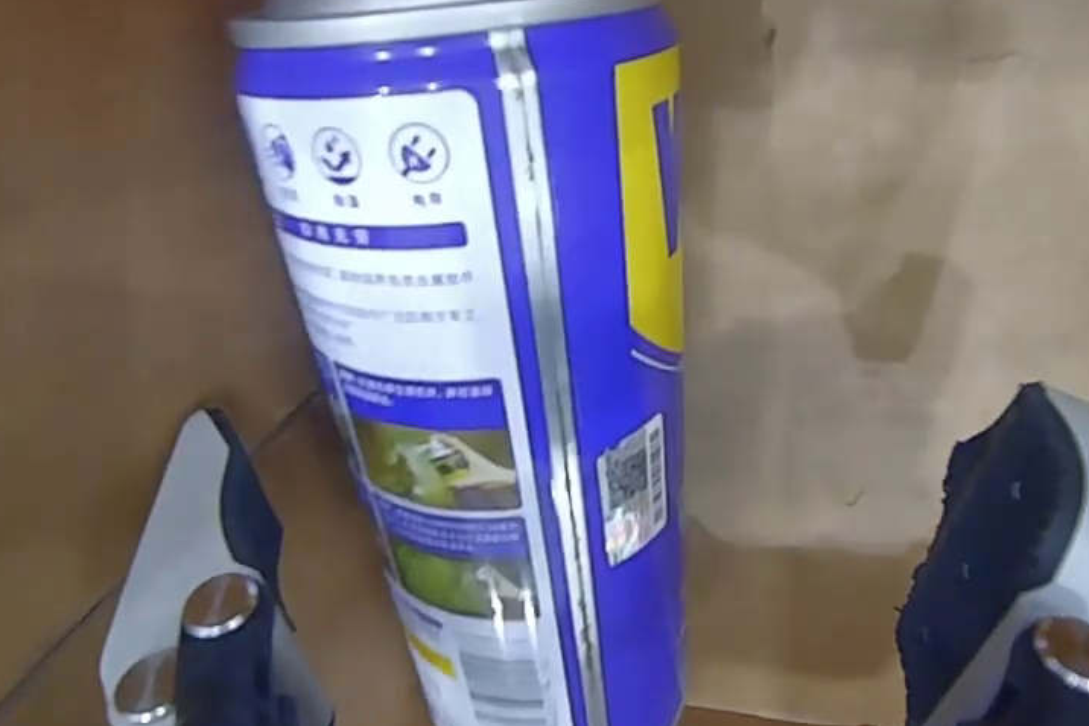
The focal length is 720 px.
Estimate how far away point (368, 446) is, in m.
0.109
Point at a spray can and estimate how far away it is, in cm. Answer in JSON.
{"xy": [458, 85], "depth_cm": 7.7}
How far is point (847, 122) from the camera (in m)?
0.128
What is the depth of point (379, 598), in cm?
16.3
